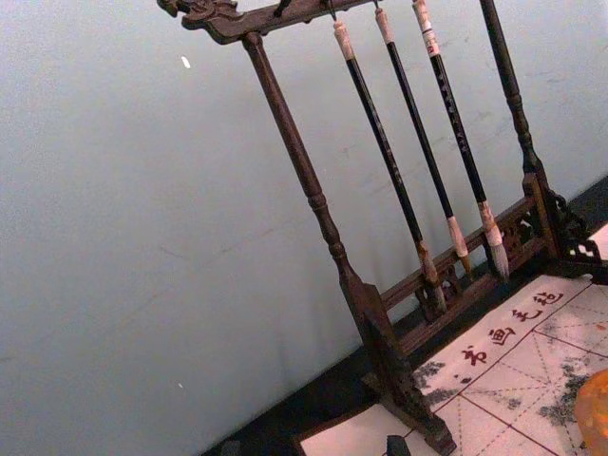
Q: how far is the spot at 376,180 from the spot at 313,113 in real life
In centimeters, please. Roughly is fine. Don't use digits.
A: Ten centimetres.
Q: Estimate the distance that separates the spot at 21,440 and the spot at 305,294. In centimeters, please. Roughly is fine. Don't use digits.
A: Twenty-eight centimetres.
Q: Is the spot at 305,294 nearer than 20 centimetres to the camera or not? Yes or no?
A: No.
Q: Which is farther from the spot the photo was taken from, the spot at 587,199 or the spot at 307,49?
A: The spot at 587,199.
